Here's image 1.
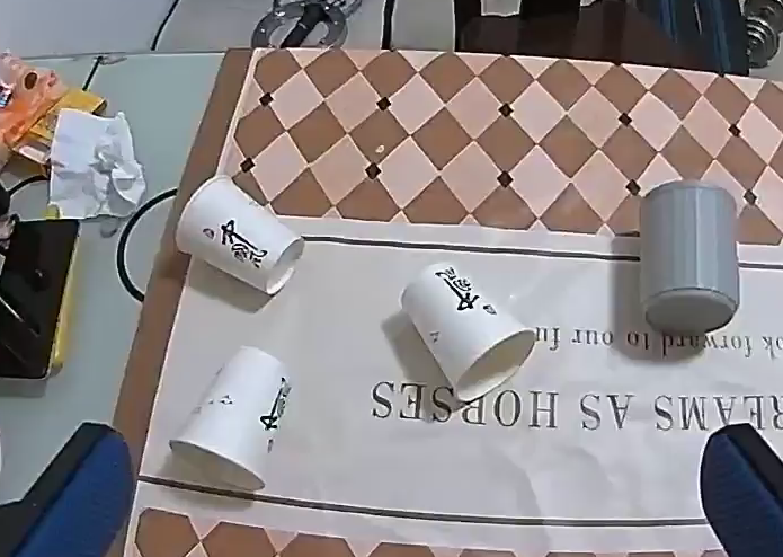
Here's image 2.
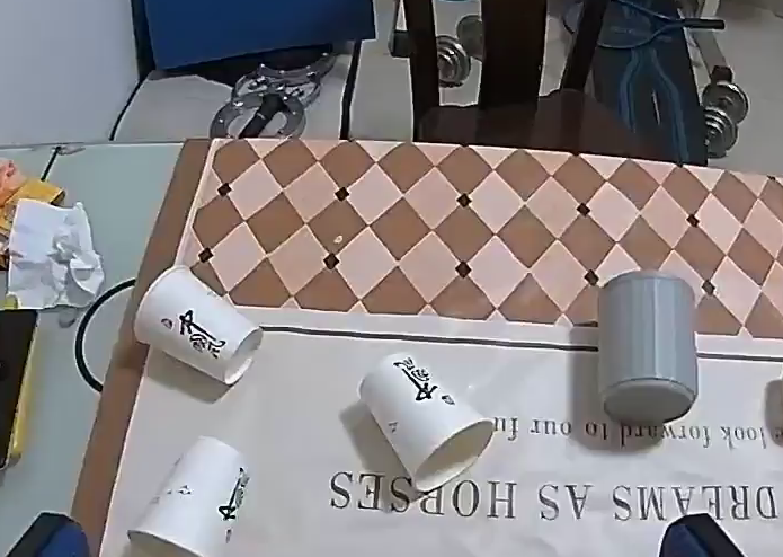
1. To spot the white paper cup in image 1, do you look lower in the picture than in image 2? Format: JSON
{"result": "no"}
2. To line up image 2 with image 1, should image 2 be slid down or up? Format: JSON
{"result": "up"}
